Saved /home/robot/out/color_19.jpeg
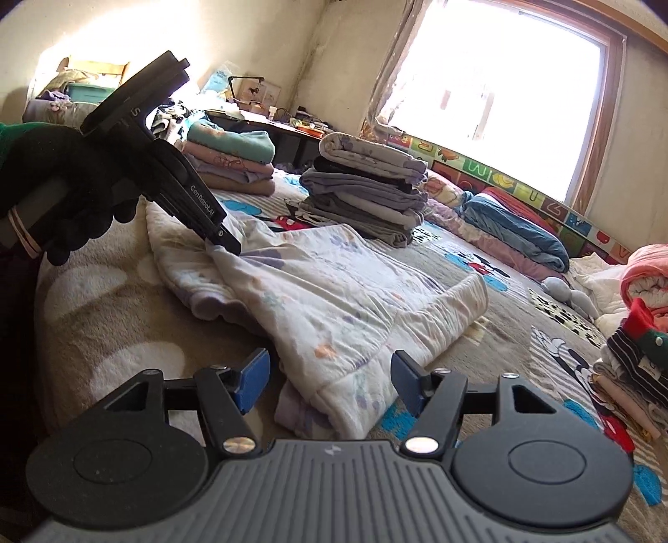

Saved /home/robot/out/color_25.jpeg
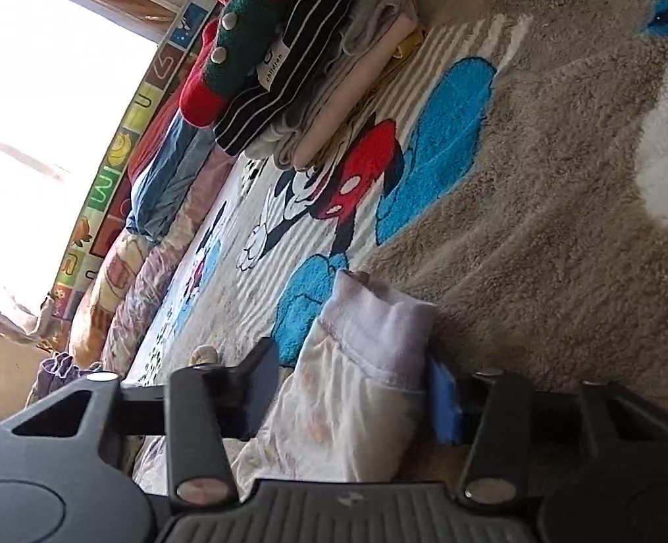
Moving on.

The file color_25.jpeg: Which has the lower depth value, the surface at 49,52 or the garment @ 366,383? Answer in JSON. {"estimate": "garment @ 366,383"}
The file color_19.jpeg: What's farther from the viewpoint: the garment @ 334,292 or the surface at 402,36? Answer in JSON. {"estimate": "surface at 402,36"}
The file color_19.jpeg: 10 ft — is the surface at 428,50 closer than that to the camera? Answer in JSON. {"estimate": true}
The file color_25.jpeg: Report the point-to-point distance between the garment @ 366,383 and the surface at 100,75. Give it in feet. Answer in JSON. {"estimate_ft": 6.5}
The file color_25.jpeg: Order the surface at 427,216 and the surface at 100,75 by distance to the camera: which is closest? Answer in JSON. {"estimate": "surface at 427,216"}
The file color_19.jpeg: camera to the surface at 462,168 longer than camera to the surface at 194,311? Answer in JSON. {"estimate": true}
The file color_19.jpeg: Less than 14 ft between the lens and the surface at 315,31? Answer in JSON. {"estimate": true}
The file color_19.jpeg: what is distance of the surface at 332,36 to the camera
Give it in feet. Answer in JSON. {"estimate_ft": 6.3}
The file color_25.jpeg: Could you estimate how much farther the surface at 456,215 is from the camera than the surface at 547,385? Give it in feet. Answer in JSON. {"estimate_ft": 0.2}
